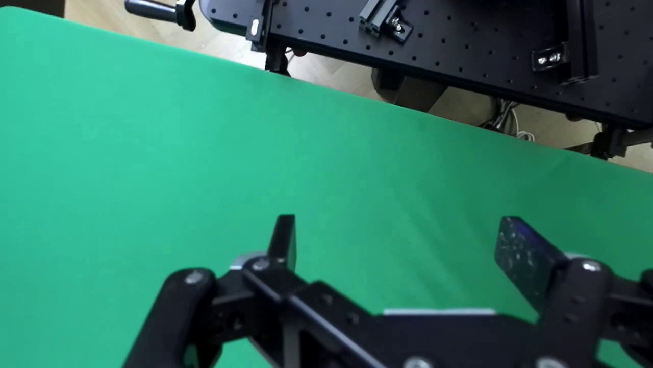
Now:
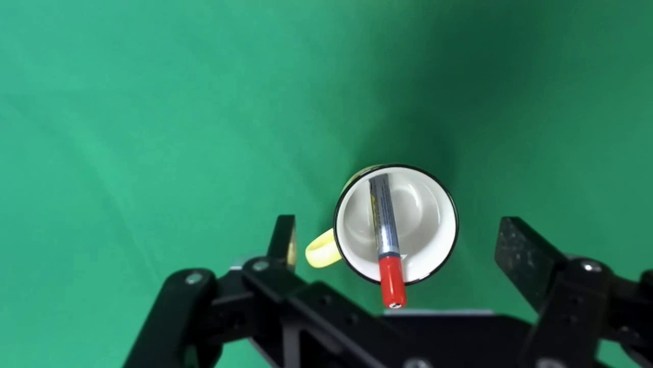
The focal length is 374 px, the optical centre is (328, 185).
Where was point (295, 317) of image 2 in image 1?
on the gripper
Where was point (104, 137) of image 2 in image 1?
out of view
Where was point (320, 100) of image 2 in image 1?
hidden
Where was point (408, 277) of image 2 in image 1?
out of view
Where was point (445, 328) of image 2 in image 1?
on the gripper
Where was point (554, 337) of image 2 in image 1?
on the gripper
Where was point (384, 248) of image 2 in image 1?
out of view
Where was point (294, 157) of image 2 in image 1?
out of view
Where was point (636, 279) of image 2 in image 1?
on the gripper
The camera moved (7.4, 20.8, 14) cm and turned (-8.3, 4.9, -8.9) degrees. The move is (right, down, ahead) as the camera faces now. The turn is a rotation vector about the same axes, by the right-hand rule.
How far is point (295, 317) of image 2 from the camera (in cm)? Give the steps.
Match in image 1: it moves with the camera, so can't triangulate
Depth by eye ≈ 9.1 cm
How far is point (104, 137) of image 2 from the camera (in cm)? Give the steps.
Match in image 1: out of view, so can't triangulate
Depth by eye ≈ 36.3 cm
